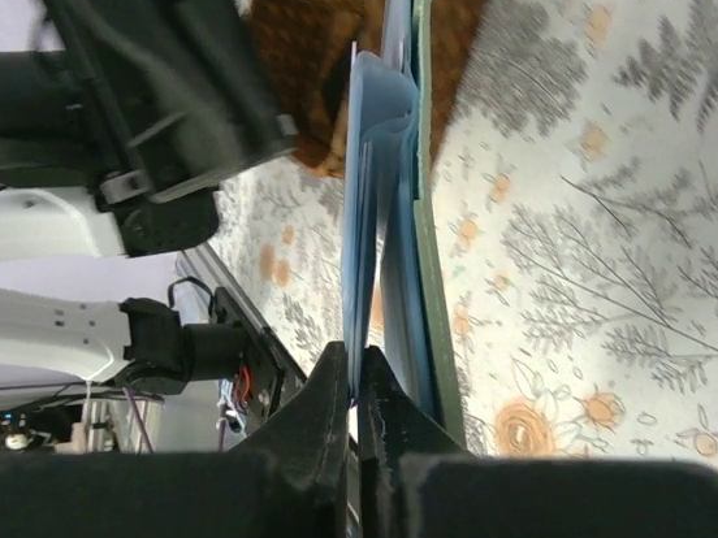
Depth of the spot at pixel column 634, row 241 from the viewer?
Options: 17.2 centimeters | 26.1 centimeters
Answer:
26.1 centimeters
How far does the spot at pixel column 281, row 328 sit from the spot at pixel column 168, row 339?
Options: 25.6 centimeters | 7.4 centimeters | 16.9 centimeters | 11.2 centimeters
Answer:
11.2 centimeters
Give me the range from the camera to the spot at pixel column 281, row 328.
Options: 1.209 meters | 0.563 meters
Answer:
0.563 meters
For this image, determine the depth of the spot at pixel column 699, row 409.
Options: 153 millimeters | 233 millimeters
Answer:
233 millimeters
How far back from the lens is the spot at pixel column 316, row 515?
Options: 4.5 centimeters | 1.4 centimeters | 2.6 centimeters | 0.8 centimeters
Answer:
4.5 centimeters
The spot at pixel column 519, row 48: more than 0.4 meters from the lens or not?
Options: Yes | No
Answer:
No
